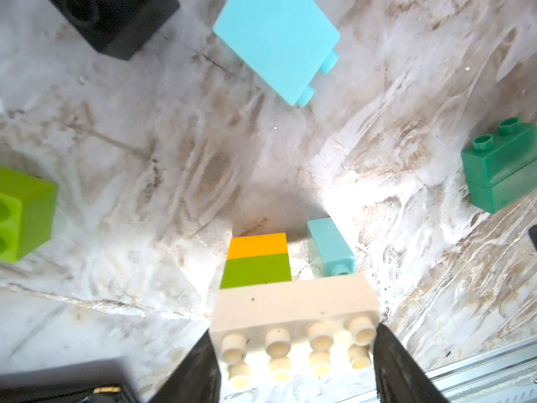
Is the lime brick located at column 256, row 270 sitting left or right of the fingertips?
left
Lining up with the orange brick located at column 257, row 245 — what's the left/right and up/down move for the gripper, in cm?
2.1 centimeters to the left / 1.8 centimeters up
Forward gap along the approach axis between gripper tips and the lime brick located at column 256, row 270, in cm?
around 1.9 centimeters
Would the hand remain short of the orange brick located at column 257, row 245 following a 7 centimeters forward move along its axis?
no
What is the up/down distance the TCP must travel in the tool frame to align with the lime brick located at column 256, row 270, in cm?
1.7 centimeters up
